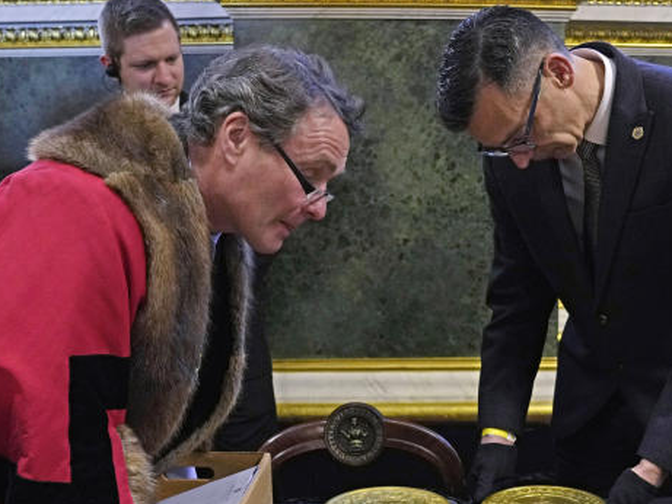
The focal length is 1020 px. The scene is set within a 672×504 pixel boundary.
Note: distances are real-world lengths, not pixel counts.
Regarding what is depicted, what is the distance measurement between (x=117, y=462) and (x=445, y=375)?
1.94 metres

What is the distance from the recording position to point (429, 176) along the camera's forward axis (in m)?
3.06

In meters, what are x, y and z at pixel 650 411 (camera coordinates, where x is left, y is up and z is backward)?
(-0.67, -0.34, -2.09)

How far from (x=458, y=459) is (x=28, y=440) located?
1.06 m

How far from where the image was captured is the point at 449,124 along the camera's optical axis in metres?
2.02

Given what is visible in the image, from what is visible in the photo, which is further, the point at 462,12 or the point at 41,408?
the point at 462,12

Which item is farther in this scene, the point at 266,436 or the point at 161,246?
the point at 266,436

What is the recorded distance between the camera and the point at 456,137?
3.02 meters

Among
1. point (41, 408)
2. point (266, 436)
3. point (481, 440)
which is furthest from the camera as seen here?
point (266, 436)

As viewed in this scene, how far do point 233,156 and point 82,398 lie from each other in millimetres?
501

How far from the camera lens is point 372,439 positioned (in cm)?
183

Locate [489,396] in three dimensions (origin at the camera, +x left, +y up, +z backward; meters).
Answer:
(-0.33, -0.31, -2.13)

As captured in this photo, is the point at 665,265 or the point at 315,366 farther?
the point at 315,366

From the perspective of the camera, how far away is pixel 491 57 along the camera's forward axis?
1918 mm

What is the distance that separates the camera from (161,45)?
9.29ft

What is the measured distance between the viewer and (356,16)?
2.97 meters

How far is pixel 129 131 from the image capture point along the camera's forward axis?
1545 millimetres

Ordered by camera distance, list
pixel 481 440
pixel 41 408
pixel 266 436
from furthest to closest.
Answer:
pixel 266 436, pixel 481 440, pixel 41 408

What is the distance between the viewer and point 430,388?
10.3 feet

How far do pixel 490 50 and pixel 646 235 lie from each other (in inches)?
19.4

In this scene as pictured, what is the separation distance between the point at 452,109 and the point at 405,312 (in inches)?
49.8

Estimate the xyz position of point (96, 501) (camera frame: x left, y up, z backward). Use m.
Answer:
(0.29, -0.31, -1.27)

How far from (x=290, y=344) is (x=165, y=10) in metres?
1.04
